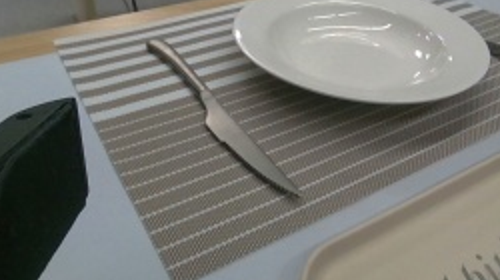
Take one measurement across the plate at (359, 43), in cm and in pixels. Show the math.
True span ≈ 20.7 cm
Opposite edges: (234, 22), (487, 64)
Span in the image = √((487 − 234)² + (64 − 22)²) = 256 px
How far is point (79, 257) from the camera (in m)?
0.228
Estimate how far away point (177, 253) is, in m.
0.232
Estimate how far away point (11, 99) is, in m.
0.340
